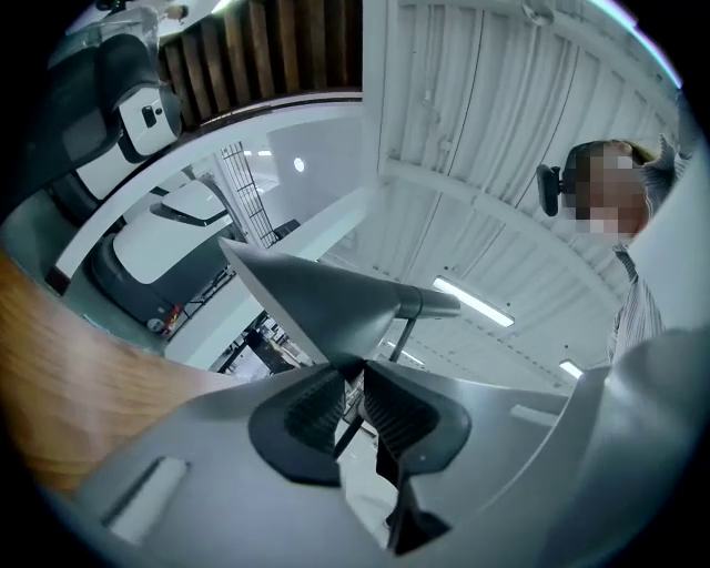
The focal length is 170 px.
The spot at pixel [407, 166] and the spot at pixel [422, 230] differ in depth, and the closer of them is the spot at pixel [407, 166].
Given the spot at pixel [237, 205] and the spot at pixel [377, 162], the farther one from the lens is the spot at pixel [237, 205].
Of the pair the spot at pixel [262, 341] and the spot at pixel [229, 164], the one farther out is the spot at pixel [229, 164].
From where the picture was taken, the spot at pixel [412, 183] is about 1.66 m away.
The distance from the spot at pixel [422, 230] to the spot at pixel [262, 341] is 2.17 m.
